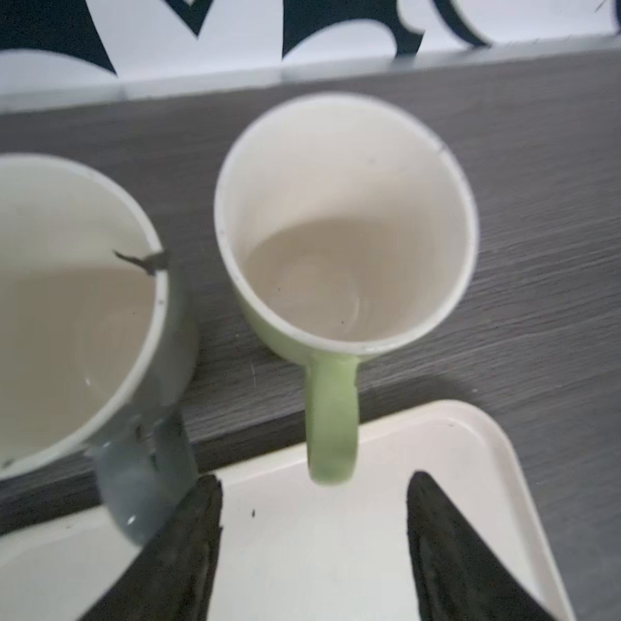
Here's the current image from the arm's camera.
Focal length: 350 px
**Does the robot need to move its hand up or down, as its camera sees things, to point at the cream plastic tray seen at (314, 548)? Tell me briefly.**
Shift down, then it points at the cream plastic tray seen at (314, 548).

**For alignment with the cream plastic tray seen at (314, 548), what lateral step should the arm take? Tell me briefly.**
I'd say 0.3 centimeters right.

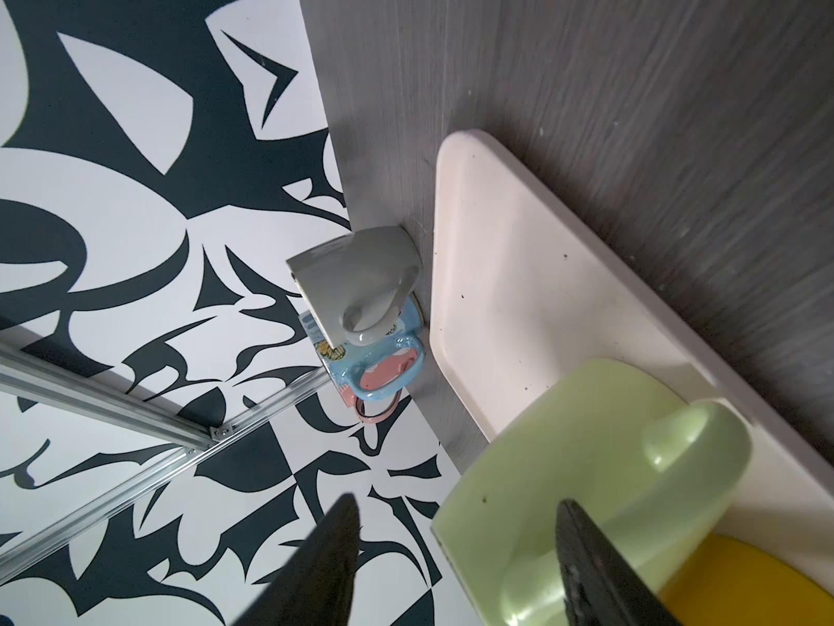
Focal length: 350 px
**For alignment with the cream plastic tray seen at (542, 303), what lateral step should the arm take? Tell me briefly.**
I'd say 4.3 centimeters right.

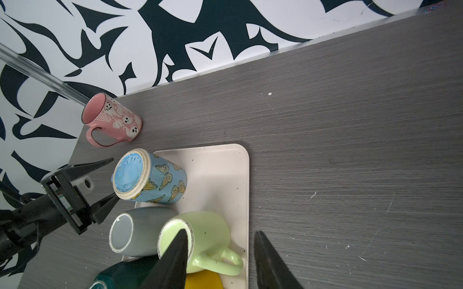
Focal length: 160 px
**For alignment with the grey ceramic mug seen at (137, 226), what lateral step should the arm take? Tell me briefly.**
I'd say 13.6 centimeters left.

